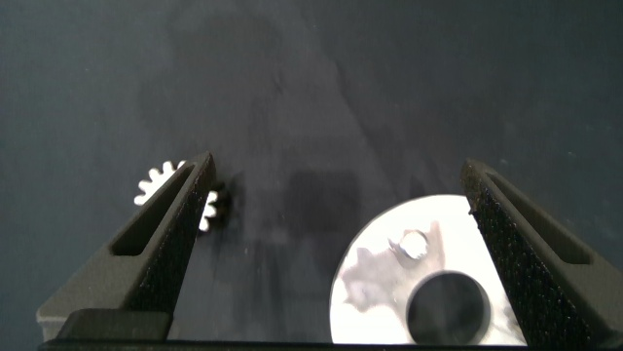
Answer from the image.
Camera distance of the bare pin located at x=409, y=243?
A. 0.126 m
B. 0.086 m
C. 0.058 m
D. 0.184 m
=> D
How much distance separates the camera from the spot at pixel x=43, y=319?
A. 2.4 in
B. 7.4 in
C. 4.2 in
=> A
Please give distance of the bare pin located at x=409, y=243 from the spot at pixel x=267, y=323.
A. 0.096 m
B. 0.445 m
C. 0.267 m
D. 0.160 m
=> A
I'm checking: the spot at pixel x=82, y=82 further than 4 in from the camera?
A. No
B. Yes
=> B
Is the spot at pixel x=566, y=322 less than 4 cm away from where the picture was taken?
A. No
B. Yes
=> A
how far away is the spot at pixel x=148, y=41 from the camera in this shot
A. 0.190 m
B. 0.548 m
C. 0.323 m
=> A
